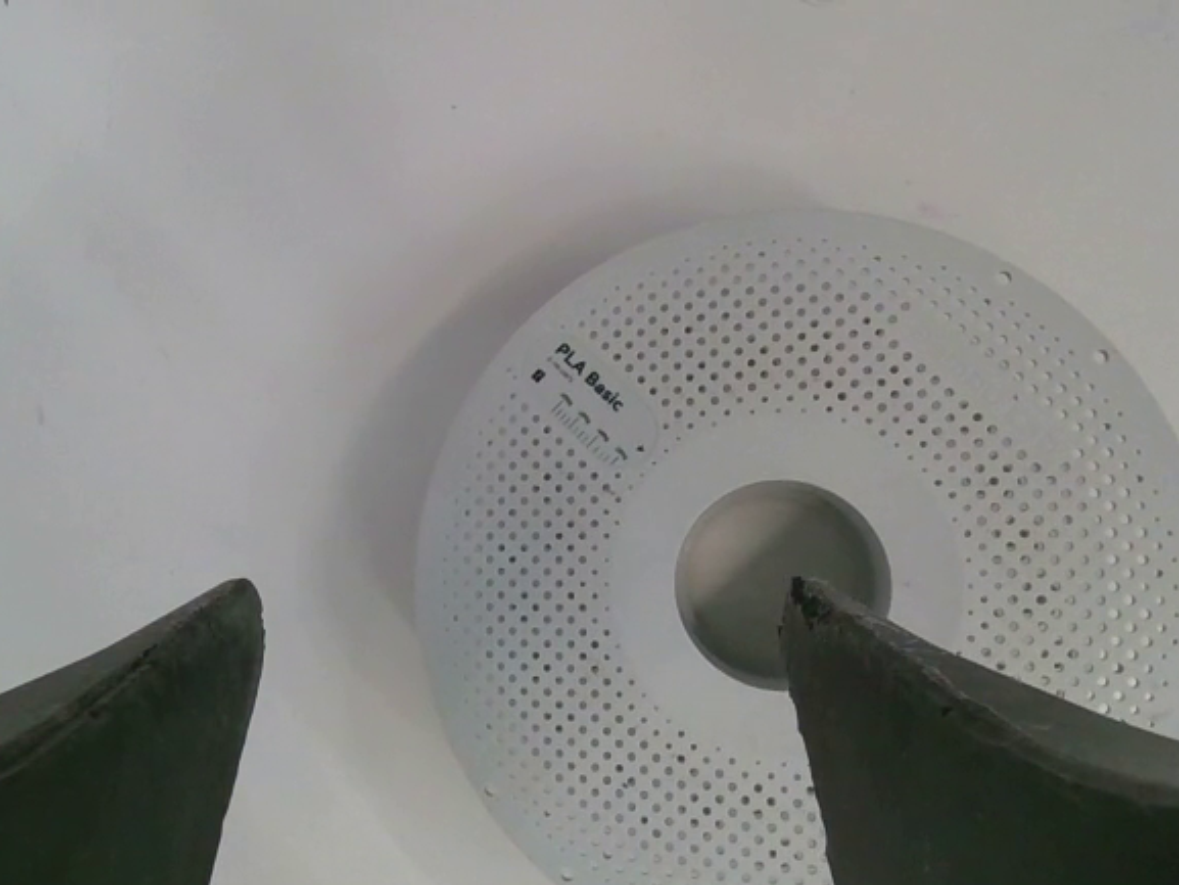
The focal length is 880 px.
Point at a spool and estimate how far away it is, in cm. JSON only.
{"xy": [804, 397], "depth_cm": 22.8}
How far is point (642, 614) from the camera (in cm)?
23.4
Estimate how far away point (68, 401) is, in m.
0.358
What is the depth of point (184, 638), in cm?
11.6
